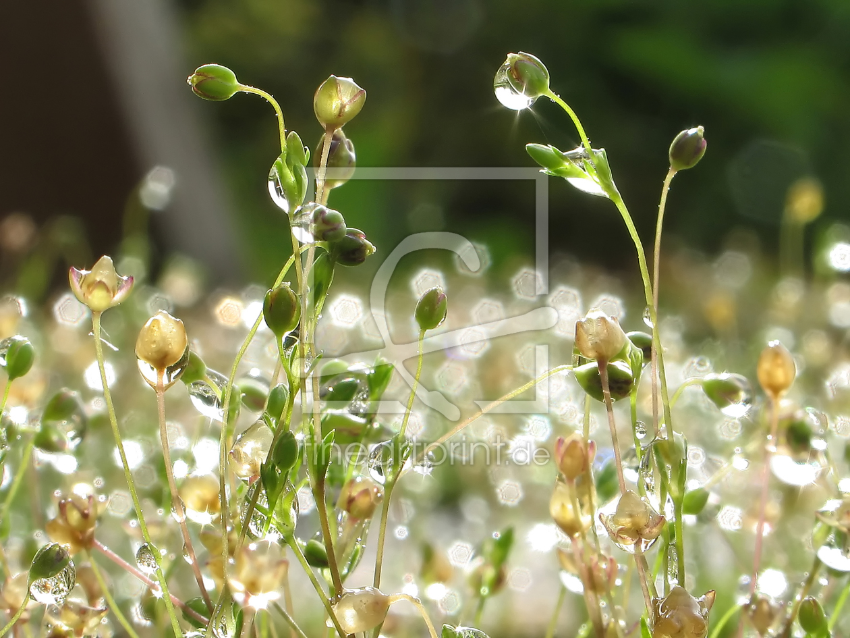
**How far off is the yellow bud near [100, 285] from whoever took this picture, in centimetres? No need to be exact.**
roughly 5 cm

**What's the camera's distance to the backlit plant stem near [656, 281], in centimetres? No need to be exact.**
roughly 6 cm

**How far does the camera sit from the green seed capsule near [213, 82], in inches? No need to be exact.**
roughly 2 in

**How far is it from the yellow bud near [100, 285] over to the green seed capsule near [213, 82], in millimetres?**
roughly 11 mm

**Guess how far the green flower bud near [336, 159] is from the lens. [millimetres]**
roughly 56 mm

